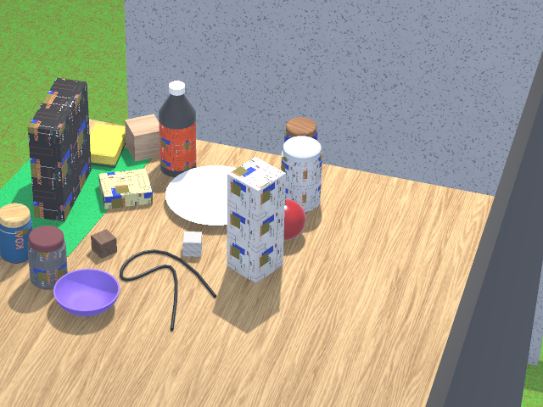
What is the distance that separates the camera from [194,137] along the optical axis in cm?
324.6

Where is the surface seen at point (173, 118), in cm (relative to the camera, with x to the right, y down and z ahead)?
(-18.1, -15.8, 319.6)

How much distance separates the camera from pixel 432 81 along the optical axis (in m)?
3.522

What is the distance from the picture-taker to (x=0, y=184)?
14.362ft

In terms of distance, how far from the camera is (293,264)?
10.081 feet

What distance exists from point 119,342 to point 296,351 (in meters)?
0.297

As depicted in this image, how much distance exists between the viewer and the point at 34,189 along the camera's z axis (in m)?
3.123

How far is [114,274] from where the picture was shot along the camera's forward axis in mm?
3039

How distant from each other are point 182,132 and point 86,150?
18.4 centimetres

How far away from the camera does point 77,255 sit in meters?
3.078

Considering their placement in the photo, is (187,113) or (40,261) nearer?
(40,261)

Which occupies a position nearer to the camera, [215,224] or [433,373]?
[433,373]

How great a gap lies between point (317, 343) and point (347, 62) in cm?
84.1

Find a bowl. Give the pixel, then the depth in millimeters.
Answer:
(86, 292), 2992 millimeters

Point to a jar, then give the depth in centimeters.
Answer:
(47,256), 294.9 centimeters

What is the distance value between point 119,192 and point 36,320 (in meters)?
0.353

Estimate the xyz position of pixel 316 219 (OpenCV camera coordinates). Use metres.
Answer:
(0.082, 0.029, 3.179)

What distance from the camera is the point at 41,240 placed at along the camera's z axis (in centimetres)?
295.2

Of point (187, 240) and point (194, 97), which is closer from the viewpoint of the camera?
point (187, 240)
